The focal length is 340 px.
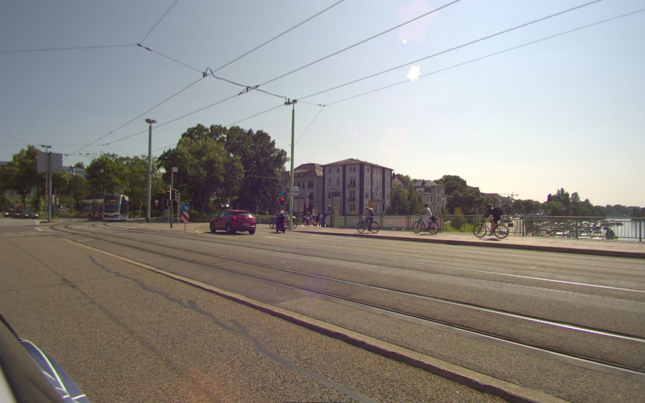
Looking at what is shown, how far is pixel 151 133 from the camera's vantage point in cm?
4299

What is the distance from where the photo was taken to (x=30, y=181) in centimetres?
6202

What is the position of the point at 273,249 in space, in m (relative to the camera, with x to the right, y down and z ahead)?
(-1.52, 1.66, 11.62)

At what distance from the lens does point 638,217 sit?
50.1ft

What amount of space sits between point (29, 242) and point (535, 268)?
767 inches

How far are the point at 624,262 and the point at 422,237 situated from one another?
809 centimetres

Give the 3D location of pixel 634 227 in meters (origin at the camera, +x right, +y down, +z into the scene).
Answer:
(14.44, 1.19, 15.30)

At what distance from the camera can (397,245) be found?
1490cm

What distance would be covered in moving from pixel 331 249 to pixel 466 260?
14.6ft

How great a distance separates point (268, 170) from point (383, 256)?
6621 centimetres

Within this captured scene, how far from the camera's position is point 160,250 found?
37.7 ft

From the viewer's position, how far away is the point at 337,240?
17.1 metres

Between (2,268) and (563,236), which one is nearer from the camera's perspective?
(2,268)

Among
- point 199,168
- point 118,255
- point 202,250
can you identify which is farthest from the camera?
point 199,168

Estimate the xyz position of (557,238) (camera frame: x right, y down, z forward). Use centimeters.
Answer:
(1163, 178, 1626)

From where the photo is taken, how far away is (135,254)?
10576mm

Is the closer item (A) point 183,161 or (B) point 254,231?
(B) point 254,231

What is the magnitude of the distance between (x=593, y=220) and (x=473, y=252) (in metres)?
8.91

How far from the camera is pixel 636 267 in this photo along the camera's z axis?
8.81m

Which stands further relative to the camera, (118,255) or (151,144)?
(151,144)

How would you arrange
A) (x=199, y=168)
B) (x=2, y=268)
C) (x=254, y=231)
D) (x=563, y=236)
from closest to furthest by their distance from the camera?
(x=2, y=268)
(x=563, y=236)
(x=254, y=231)
(x=199, y=168)

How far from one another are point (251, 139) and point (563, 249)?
70.9 metres

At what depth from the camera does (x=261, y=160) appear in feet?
236
